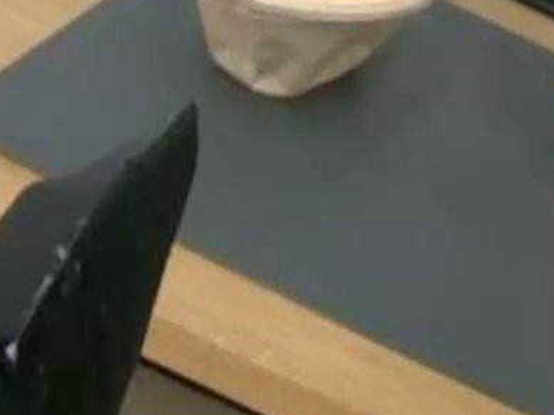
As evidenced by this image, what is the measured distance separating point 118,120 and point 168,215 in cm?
27.5

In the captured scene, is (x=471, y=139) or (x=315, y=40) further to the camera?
(x=471, y=139)

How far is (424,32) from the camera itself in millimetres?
576

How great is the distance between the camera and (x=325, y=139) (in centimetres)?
42.6

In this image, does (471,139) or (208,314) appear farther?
(471,139)

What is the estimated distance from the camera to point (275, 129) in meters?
0.421

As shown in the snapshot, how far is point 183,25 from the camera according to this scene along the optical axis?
0.479m

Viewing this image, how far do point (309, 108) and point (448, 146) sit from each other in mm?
94

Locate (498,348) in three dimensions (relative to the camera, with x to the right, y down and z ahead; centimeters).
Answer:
(10.8, 5.2, 33.1)

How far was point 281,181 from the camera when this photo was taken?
386mm

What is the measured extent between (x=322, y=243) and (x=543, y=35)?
395mm

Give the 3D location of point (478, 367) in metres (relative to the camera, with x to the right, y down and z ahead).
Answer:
(0.094, 0.056, 0.319)

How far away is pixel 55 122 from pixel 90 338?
29.4 centimetres

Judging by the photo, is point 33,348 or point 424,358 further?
point 424,358

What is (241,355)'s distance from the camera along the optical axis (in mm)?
301

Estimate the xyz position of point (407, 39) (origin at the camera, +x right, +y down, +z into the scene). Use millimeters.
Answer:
(107, -103, 560)

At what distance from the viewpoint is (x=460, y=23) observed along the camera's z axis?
2.010ft

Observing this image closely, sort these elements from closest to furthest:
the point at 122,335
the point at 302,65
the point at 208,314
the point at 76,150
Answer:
the point at 122,335 → the point at 208,314 → the point at 76,150 → the point at 302,65

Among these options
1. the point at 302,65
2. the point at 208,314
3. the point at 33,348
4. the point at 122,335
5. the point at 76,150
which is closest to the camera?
the point at 33,348

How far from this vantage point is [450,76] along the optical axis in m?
0.530

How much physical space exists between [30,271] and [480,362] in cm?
26.8

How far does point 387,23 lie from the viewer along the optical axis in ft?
1.416

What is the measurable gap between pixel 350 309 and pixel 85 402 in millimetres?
239
